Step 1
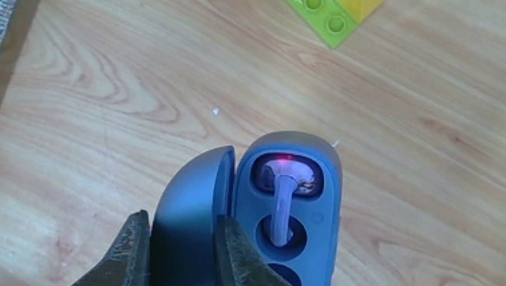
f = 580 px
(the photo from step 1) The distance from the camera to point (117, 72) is 309 millimetres.
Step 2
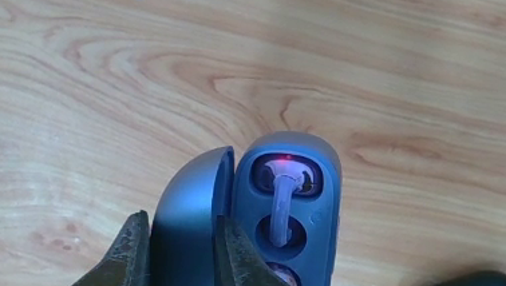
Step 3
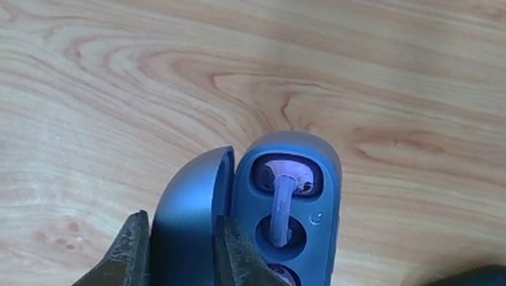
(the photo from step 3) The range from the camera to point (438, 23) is 312 millimetres.
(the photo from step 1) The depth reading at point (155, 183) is 311 millimetres.
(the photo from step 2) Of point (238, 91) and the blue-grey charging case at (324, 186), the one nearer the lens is the blue-grey charging case at (324, 186).
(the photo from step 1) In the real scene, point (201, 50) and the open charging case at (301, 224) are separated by 182 millimetres, point to point.
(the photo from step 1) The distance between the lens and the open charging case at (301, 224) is 146 millimetres.
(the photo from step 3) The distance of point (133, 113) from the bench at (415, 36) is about 152 millimetres.
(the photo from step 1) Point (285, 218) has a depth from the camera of 142 millimetres.
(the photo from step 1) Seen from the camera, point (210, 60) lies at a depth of 309 millimetres.
